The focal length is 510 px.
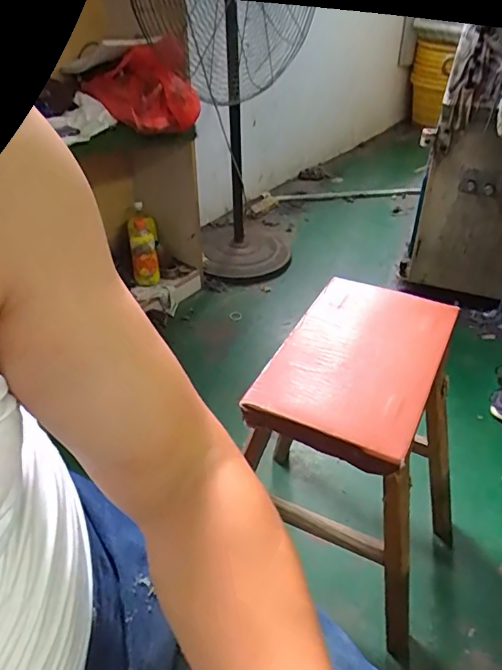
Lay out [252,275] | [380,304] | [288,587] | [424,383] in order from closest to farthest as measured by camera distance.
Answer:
[288,587]
[424,383]
[380,304]
[252,275]

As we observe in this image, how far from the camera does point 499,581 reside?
39.68 inches

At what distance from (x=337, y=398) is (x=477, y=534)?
0.64 m

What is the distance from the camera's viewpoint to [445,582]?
40.03 inches

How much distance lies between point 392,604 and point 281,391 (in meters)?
0.40

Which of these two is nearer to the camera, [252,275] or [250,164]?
[252,275]

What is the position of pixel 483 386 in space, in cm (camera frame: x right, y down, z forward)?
(67.4, 14.9, 149.0)

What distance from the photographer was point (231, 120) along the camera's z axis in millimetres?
1816

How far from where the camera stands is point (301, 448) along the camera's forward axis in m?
1.27

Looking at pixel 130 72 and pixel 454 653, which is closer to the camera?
pixel 454 653

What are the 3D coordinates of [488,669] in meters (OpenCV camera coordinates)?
(0.409, 0.576, 0.887)

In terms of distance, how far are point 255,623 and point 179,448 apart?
102 millimetres

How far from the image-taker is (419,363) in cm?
75.6

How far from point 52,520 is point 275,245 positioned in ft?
6.11

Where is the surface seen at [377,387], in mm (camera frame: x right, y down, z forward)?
(175, 73, 715)

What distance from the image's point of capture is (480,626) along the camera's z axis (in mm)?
935

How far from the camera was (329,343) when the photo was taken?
794 millimetres

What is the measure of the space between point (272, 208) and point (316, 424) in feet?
6.79

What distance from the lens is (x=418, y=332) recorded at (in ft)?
2.69

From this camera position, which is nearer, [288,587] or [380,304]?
[288,587]

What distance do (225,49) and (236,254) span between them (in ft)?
2.37

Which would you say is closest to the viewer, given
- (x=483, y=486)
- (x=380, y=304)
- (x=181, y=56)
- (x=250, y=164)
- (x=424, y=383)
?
(x=424, y=383)

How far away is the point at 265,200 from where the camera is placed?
2648mm
